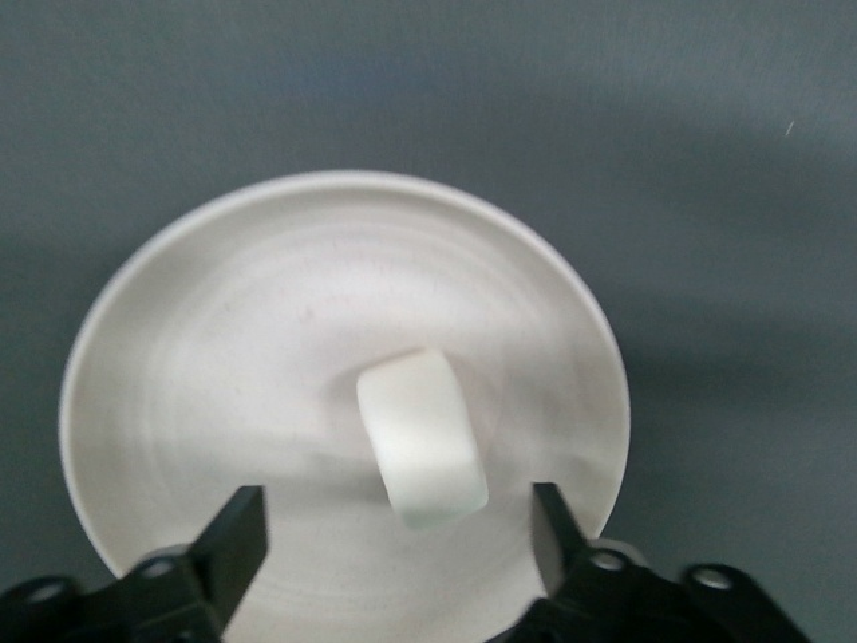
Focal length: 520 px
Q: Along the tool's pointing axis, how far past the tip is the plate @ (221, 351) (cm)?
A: 2.5
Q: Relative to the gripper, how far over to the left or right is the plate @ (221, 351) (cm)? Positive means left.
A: 6.5
